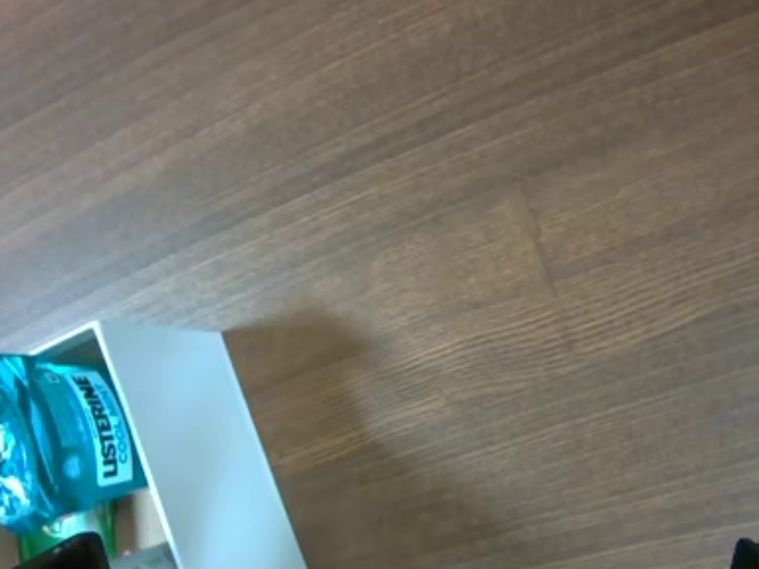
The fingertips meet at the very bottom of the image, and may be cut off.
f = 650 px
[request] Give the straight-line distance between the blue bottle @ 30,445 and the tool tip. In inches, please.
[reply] I'd put it at 9.2 in.
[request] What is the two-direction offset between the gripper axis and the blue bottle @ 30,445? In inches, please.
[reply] Go 6.5 in left and 3.1 in down.
